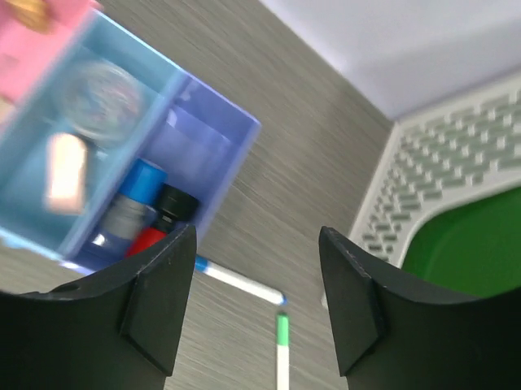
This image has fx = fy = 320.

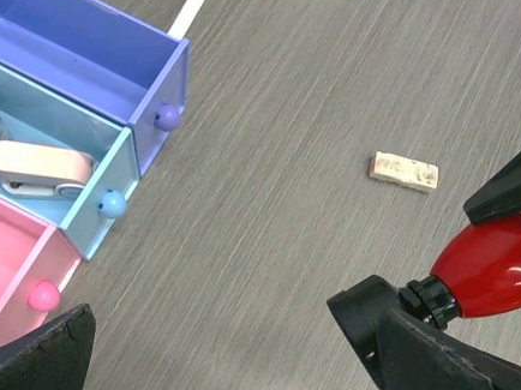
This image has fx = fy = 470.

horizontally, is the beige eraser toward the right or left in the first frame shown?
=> left
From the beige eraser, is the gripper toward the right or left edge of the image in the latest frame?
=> left
